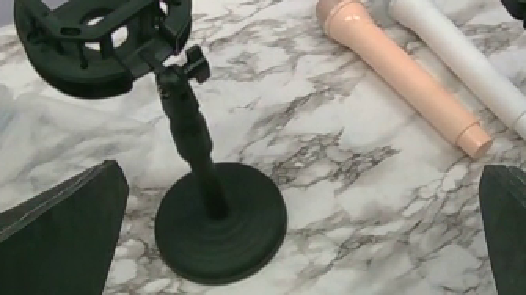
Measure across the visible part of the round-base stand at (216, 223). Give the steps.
True size ~ 10.7 cm
Opposite edges: (156, 223), (286, 223)
Apparent size = 286 - 156 = 130 px
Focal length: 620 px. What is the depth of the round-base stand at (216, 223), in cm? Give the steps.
Distance = focal length * true size / apparent size = 620 * 10.7 / 130 = 51.0 cm
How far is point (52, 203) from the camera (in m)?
0.114
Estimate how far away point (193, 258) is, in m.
0.484
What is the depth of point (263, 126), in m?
0.584
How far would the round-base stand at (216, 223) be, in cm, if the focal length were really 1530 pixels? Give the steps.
Distance = focal length * true size / apparent size = 1530 * 10.7 / 130 = 125.9 cm
